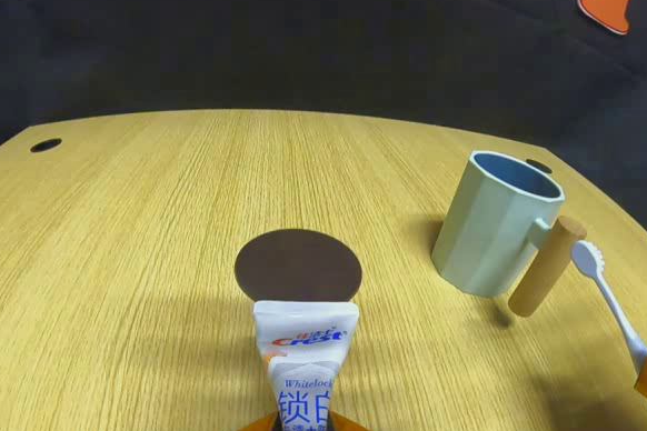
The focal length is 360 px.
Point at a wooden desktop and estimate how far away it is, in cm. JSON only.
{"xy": [36, 326], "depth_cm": 21.0}
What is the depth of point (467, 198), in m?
0.243
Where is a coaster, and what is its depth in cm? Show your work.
Position in the image: (298, 266)
Edge pixels: (235, 265), (360, 265)
Apparent size = 360 - 235 = 125 px
Actual size: about 10.3 cm
Distance from the camera = focal length * actual size / apparent size = 360 * 10.3 / 125 = 29.7 cm
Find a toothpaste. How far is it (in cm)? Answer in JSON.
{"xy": [304, 364], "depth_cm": 14.2}
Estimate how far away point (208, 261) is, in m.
0.283
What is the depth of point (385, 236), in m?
0.336
